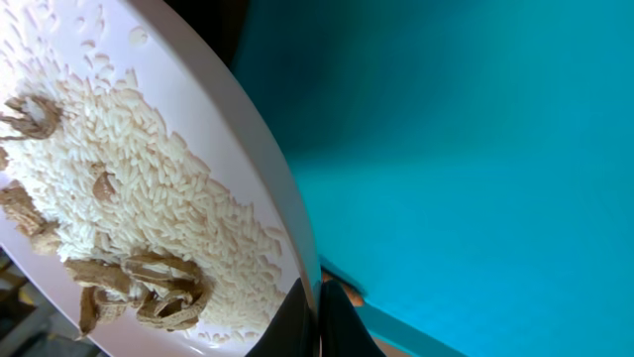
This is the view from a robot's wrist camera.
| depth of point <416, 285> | 0.231 m. |
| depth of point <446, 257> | 0.209 m. |
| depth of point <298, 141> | 0.188 m. |
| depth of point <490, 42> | 0.135 m. |
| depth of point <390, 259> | 0.223 m. |
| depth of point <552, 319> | 0.215 m. |
